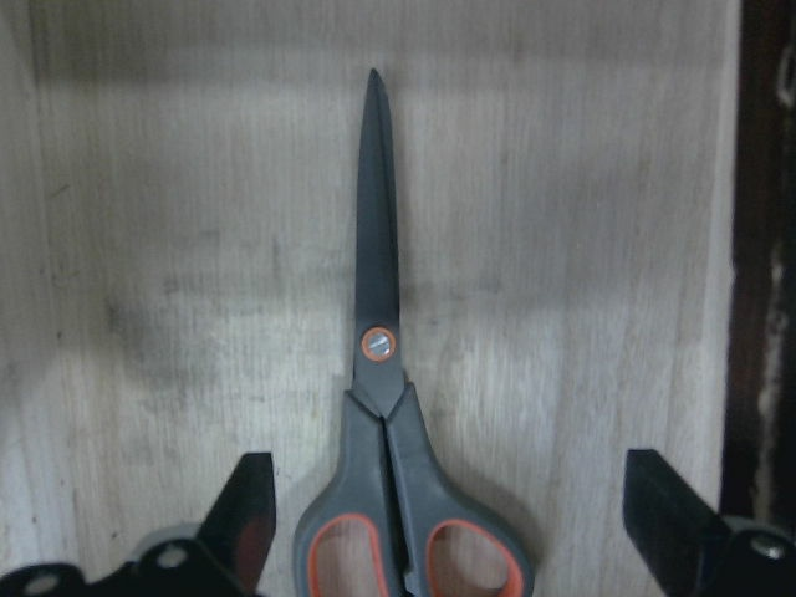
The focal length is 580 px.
measured fingertip distance to the scissors: 1.2 in
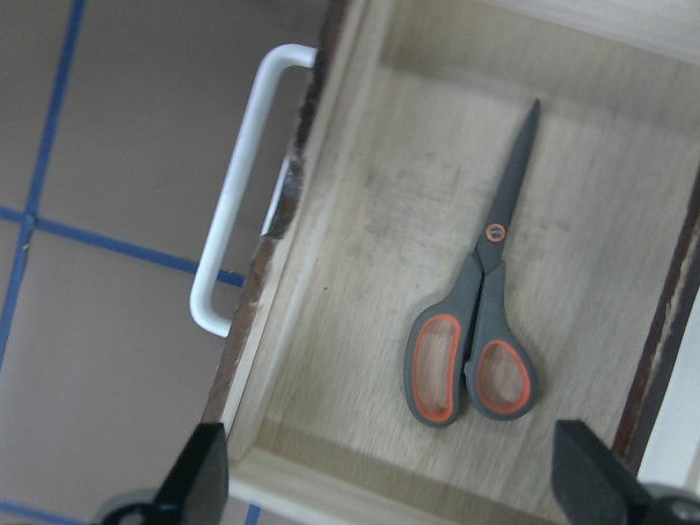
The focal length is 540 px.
measured fingertip distance to the scissors: 6.3 in
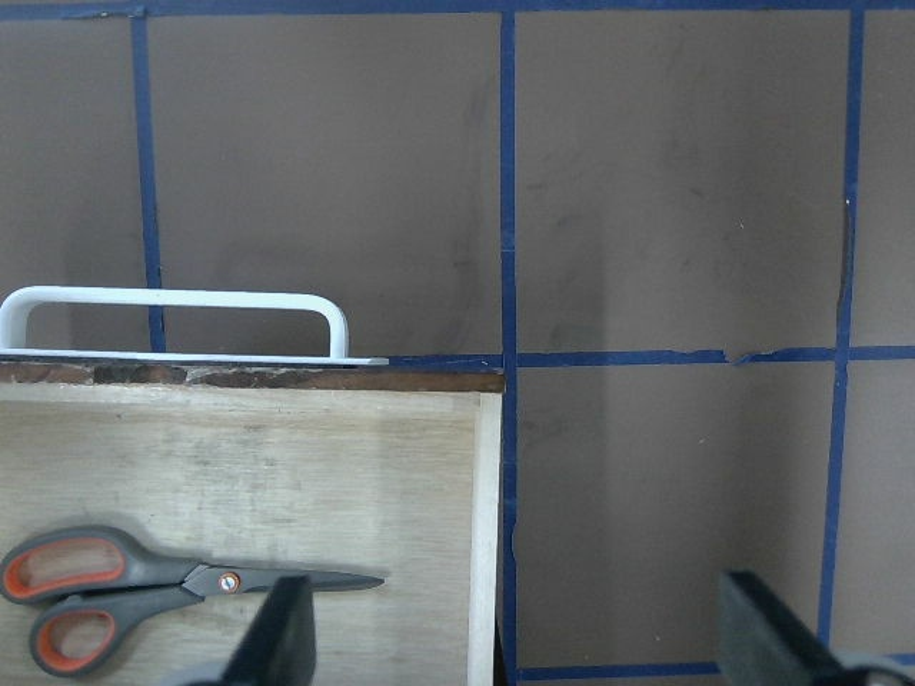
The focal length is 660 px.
measured fingertip distance to the scissors: 11.2 in
